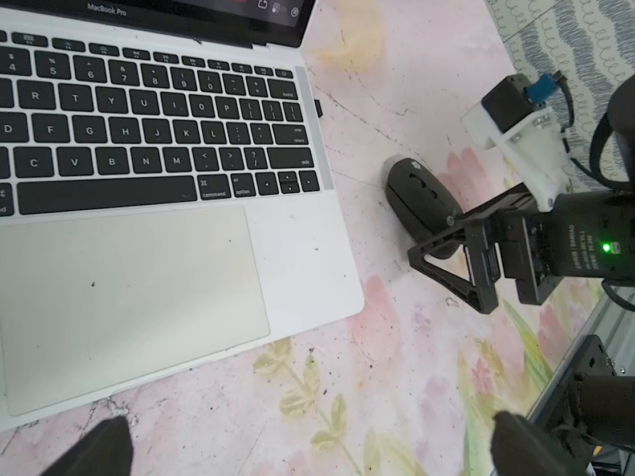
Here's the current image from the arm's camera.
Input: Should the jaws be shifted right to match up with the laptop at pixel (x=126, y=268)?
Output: nope
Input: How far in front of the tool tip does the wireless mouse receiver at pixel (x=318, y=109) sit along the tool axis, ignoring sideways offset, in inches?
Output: I'd say 10.7 inches.
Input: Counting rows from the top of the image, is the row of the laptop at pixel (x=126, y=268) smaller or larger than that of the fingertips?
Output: The row number is smaller for the laptop at pixel (x=126, y=268).
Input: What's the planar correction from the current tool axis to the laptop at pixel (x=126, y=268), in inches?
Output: Move 4.1 inches left and 1.2 inches down.
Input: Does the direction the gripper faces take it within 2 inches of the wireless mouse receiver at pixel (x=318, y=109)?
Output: yep
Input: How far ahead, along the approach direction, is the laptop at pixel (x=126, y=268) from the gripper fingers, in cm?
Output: About 12.0 centimetres along the axis.
